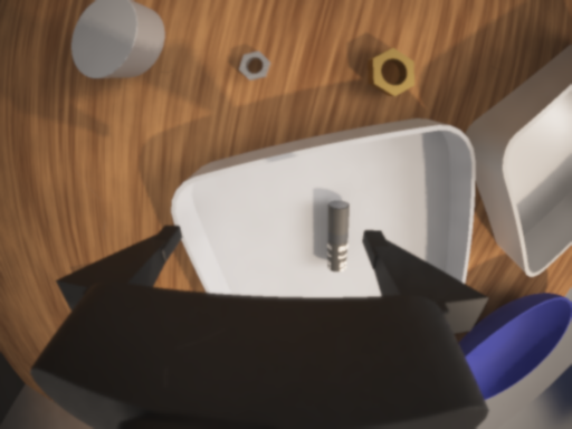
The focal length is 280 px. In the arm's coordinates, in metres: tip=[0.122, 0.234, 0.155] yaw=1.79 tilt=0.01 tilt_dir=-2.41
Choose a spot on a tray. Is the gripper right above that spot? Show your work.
Tray: at (292, 197)
Going straight down, the gripper lands at: (278, 188)
Error right in the image ≈ 0.009 m
Error up in the image ≈ -0.006 m
Image right, in the arm's axes = (cos(yaw), sin(yaw)) = (cos(1.79), sin(1.79)) = (-0.217, 0.976)
Image up, in the arm's axes = (-sin(yaw), cos(yaw)) = (-0.976, -0.217)
Move = error right × image right + error up × image up = 0.009 × (-0.217, 0.976) + (-0.006) × (-0.976, -0.217) = (0.004, 0.010) m
Target = tip + move = (0.122, 0.234) + (0.004, 0.010) = (0.126, 0.244) m
Distance to move = √(0.004² + 0.010²) = 0.011 m
Lined up (within 0.02 m)? 0.011 < 0.02, so yes
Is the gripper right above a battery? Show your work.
Battery: at (337, 235)
Going straight down, the gripper lands at: (278, 188)
Error right in the image ≈ 0.040 m
Error up in the image ≈ -0.026 m
Image right, in the arm's axes = (cos(yaw), sin(yaw)) = (cos(1.79), sin(1.79)) = (-0.217, 0.976)
Image up, in the arm's axes = (-sin(yaw), cos(yaw)) = (-0.976, -0.217)
Move = error right × image right + error up × image up = 0.040 × (-0.217, 0.976) + (-0.026) × (-0.976, -0.217) = (0.017, 0.045) m
Target = tip + move = (0.122, 0.234) + (0.017, 0.045) = (0.139, 0.279) m
Distance to move = √(0.017² + 0.045²) = 0.048 m
Lined up (within 0.02 m)? 0.048 ≥ 0.02, so no
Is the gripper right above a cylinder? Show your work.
Cylinder: at (116, 39)
Going straight down, the gripper lands at: (278, 188)
Error right in the image ≈ -0.089 m
Error up in the image ≈ 0.102 m
Image right, in the arm's axes = (cos(yaw), sin(yaw)) = (cos(1.79), sin(1.79)) = (-0.217, 0.976)
Image up, in the arm's axes = (-sin(yaw), cos(yaw)) = (-0.976, -0.217)
Move = error right × image right + error up × image up = -0.089 × (-0.217, 0.976) + 0.102 × (-0.976, -0.217) = (-0.080, -0.109) m
Target = tip + move = (0.122, 0.234) + (-0.080, -0.109) = (0.042, 0.125) m
Distance to move = √((-0.080)² + (-0.109)²) = 0.135 m
Lined up (within 0.02 m)? 0.135 ≥ 0.02, so no
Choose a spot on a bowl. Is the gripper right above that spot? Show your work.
Bowl: at (515, 340)
Going straight down, the gripper lands at: (278, 188)
Error right in the image ≈ 0.317 m
Error up in the image ≈ -0.196 m
Image right, in the arm's axes = (cos(yaw), sin(yaw)) = (cos(1.79), sin(1.79)) = (-0.217, 0.976)
Image up, in the arm's axes = (-sin(yaw), cos(yaw)) = (-0.976, -0.217)
Move = error right × image right + error up × image up = 0.317 × (-0.217, 0.976) + (-0.196) × (-0.976, -0.217) = (0.123, 0.352) m
Target = tip + move = (0.122, 0.234) + (0.123, 0.352) = (0.245, 0.586) m
Distance to move = √(0.123² + 0.352²) = 0.373 m
Lined up (within 0.02 m)? 0.373 ≥ 0.02, so no
